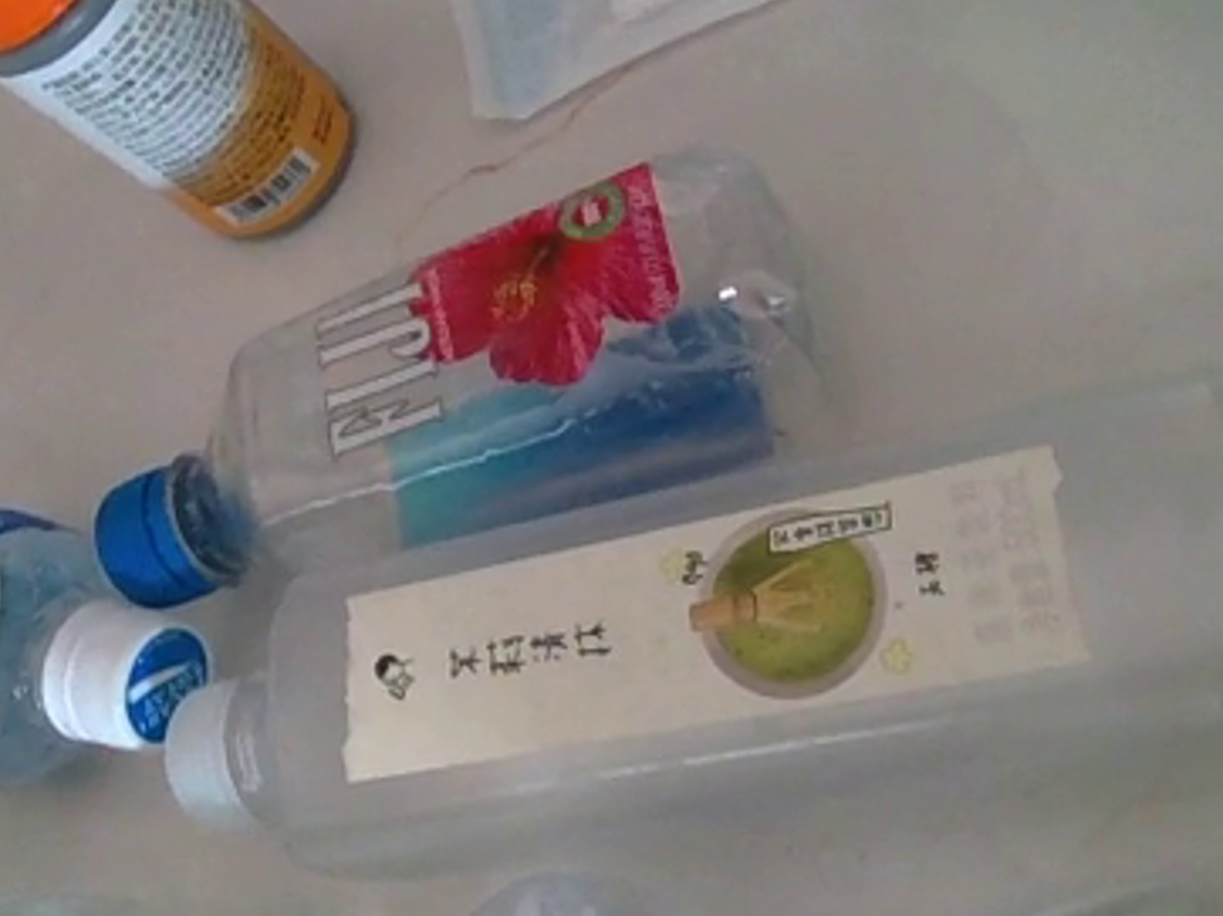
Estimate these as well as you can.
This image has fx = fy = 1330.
Estimate where the white label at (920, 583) is relative to the camera in 3D, returning x, y, z in centimeters with axes x right, y down, z forward. (4.9, 1.6, 19.7)
